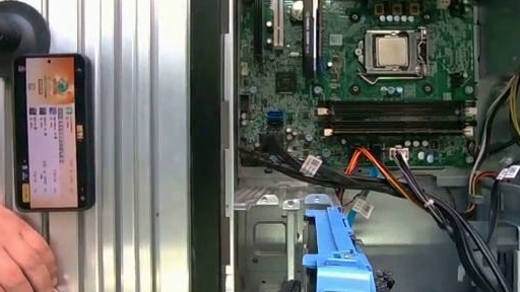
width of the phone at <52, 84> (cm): 8.3
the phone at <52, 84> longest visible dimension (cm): 16.4
